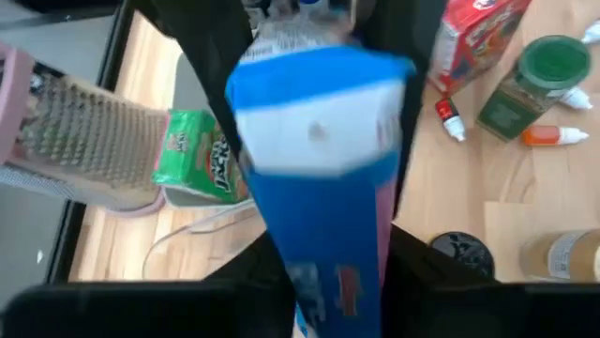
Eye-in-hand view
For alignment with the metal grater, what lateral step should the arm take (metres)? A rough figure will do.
left 0.24

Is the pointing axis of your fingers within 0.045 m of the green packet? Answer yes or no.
No.

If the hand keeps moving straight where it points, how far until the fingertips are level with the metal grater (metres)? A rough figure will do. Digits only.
0.21

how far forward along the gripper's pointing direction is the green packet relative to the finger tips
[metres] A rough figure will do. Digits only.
0.17

